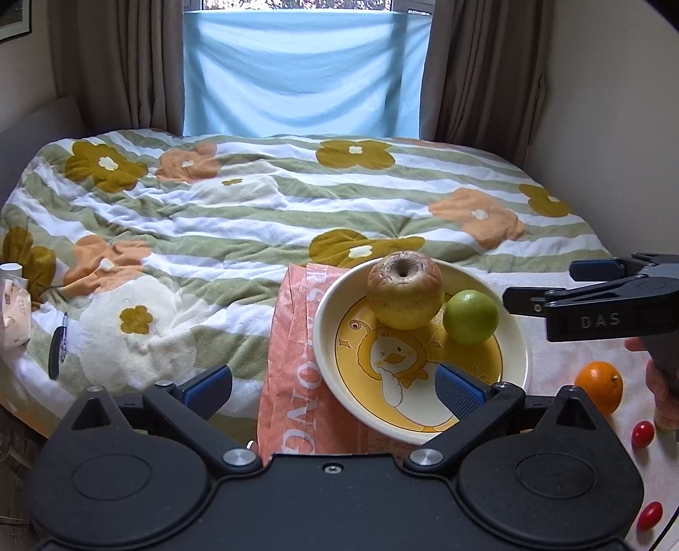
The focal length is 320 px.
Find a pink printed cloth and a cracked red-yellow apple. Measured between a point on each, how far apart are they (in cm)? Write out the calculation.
Pink printed cloth: at (300, 418), depth ≈ 23.3 cm
Cracked red-yellow apple: at (404, 295), depth ≈ 25.4 cm
Gap across the image ≈ 12.7 cm
Depth gap = 25.4 - 23.3 = 2.1 cm
Straight-line distance = √(gap across the image² + depth gap²) = √(12.7² + 2.1²) = 12.9 cm
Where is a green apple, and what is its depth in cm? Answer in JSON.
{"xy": [470, 314], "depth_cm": 25.6}
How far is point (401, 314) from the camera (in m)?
0.260
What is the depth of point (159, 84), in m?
0.983
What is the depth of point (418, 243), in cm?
67.4
